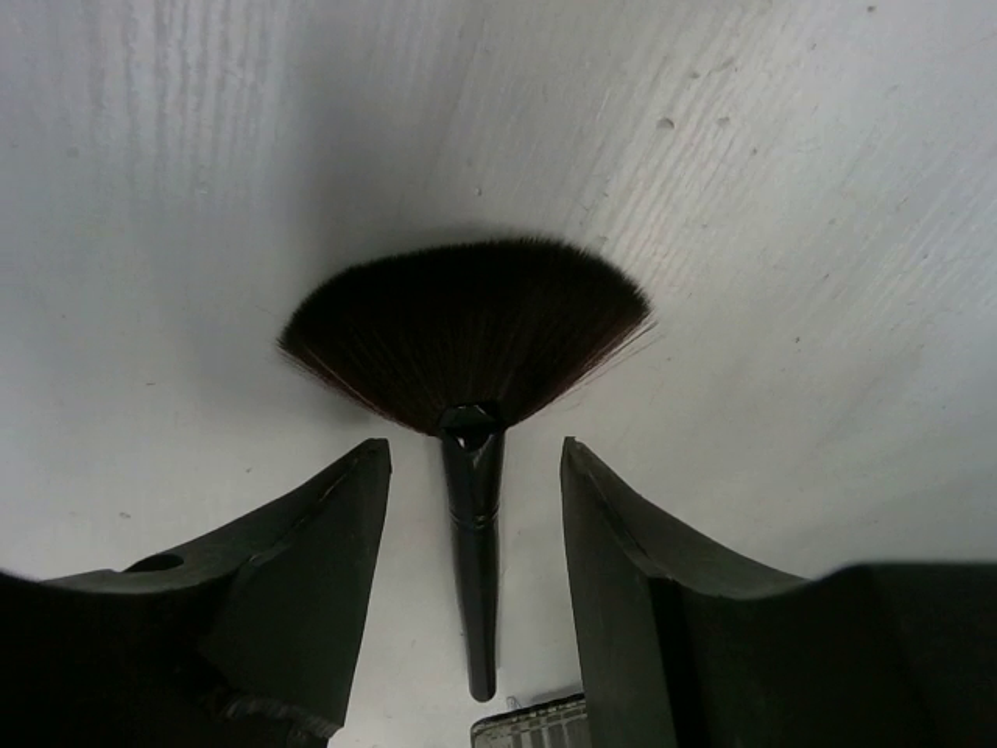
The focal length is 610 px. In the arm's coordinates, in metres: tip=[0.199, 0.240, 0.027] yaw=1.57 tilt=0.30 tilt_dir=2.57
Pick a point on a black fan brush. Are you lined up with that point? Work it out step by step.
Black fan brush: pixel (455, 342)
Where the gripper would land: (472, 446)
Error right in the image ≈ -0.002 m
Error up in the image ≈ 0.028 m
Image right, in the arm's axes = (cos(yaw), sin(yaw)) = (cos(1.57), sin(1.57)) = (0.001, 1.000)
Image up, in the arm's axes = (-sin(yaw), cos(yaw)) = (-1.000, 0.001)
Move = error right × image right + error up × image up = -0.002 × (0.001, 1.000) + 0.028 × (-1.000, 0.001) = (-0.028, -0.002) m
Target = tip + move = (0.199, 0.240) + (-0.028, -0.002) = (0.171, 0.238) m
Length of the move = √((-0.028)² + (-0.002)²) = 0.028 m
Lined up (within 0.02 m)? 0.028 ≥ 0.02, so no
